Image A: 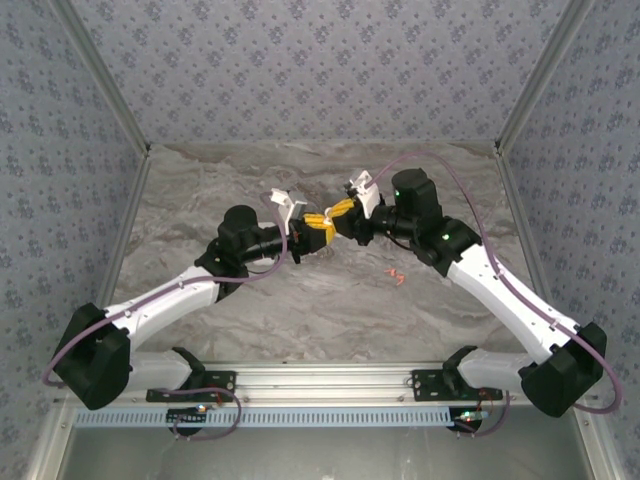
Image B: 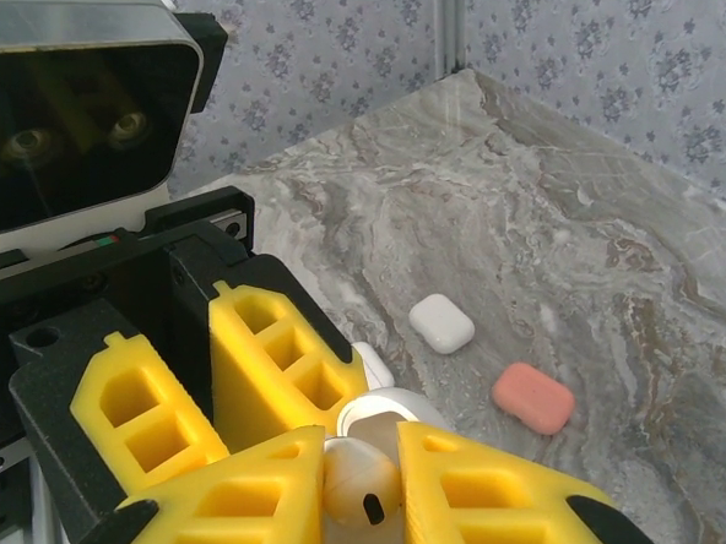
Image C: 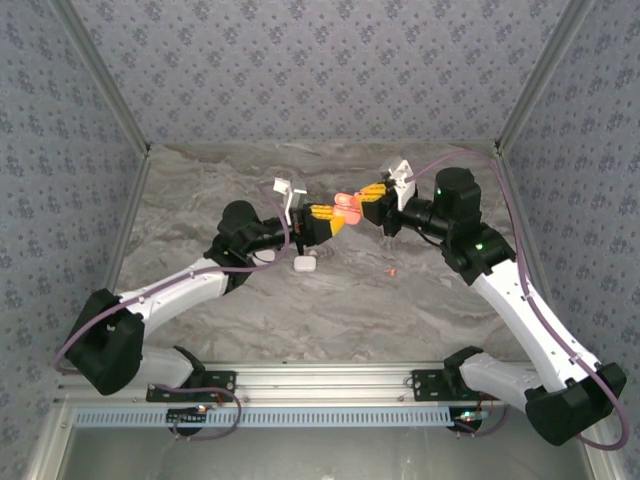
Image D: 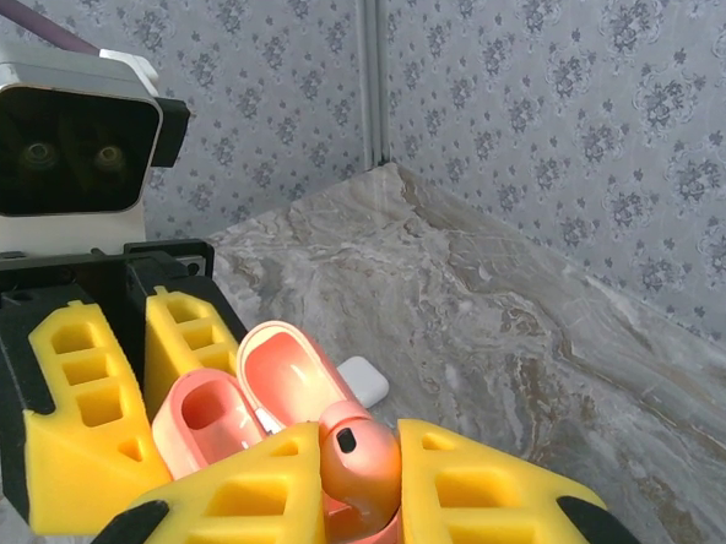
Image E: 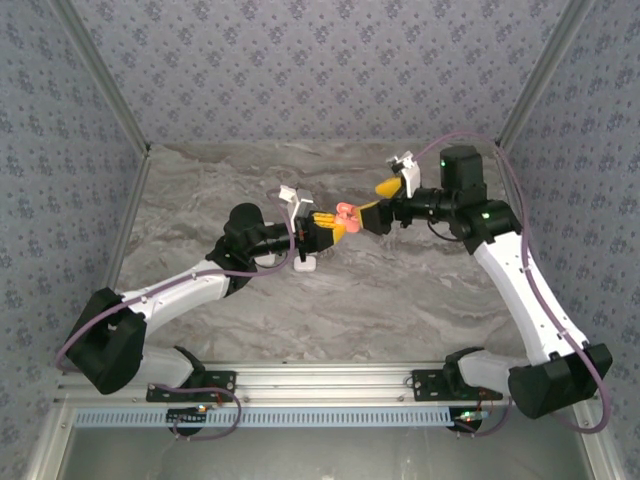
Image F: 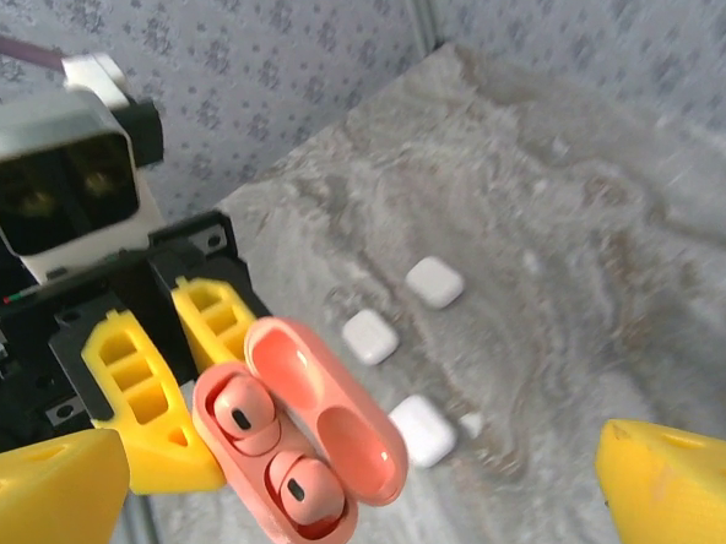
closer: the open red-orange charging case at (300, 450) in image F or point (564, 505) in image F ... open red-orange charging case at (300, 450) in image F
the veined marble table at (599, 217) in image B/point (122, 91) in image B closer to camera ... point (122, 91) in image B
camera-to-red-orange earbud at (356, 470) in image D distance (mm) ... 80
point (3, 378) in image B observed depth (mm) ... 108
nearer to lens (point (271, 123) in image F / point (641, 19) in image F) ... point (641, 19) in image F
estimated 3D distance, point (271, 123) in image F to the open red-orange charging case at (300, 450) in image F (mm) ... 749
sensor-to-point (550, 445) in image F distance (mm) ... 385
